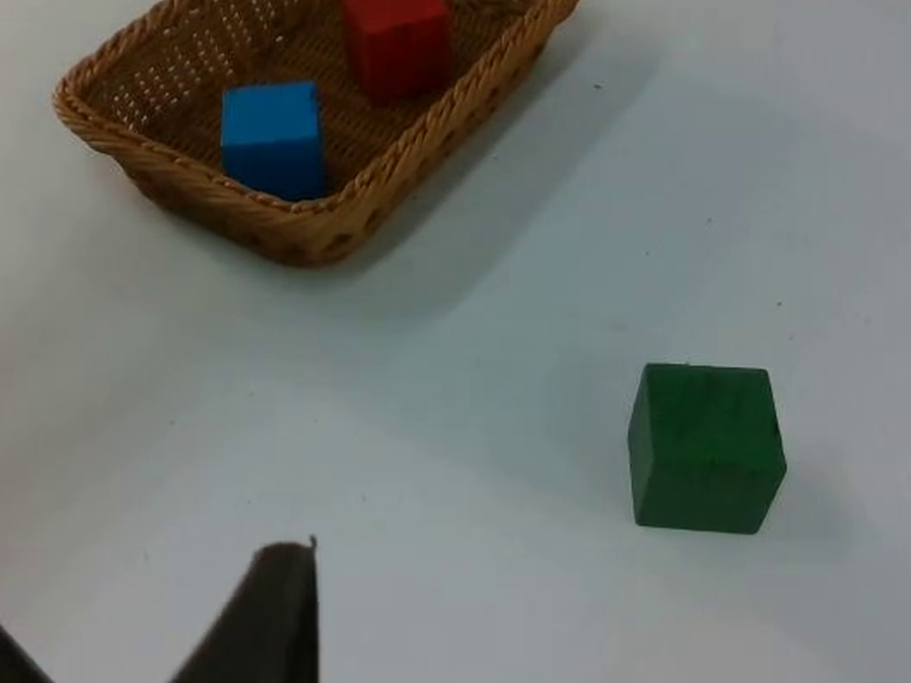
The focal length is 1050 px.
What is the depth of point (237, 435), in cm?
47.7
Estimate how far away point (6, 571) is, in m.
0.439
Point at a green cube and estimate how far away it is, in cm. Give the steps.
Position in the image: (704, 445)
Edges: (703, 530), (711, 366)
Size in the image = √((711 − 703)² + (530 − 366)²) = 164 px
True size ≈ 6.7 cm
Distance from the camera = focal length × true size / size in the image = 1050 × 6.7 / 164 = 42.9 cm
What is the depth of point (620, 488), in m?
0.448
